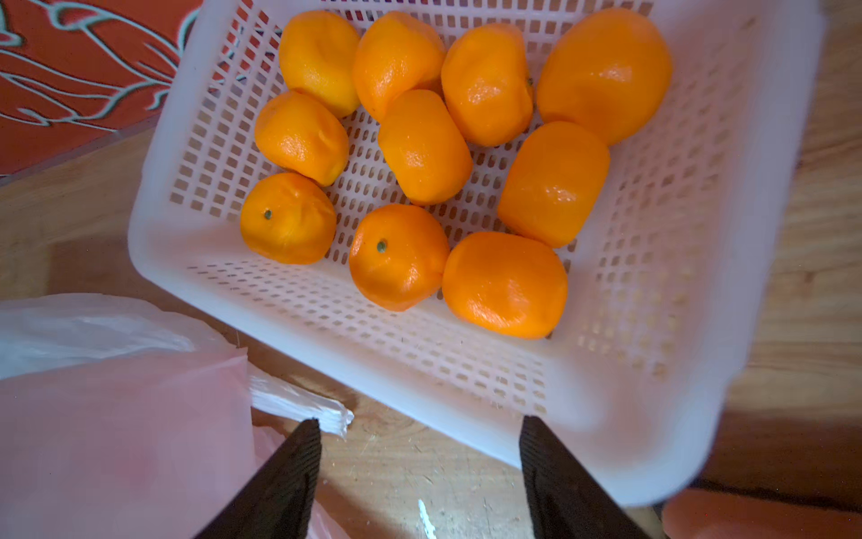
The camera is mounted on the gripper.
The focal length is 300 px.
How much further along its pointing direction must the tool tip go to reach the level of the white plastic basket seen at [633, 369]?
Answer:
Around 4.5 cm forward.
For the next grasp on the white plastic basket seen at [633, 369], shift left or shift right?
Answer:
Pretty sure it's right.
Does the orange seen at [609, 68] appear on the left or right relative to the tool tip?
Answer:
Right, judging by the image.
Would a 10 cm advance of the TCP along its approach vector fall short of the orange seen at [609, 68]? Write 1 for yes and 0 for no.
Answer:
1
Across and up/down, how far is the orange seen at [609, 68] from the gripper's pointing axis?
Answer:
The gripper should go 10.4 cm right and 10.4 cm up.
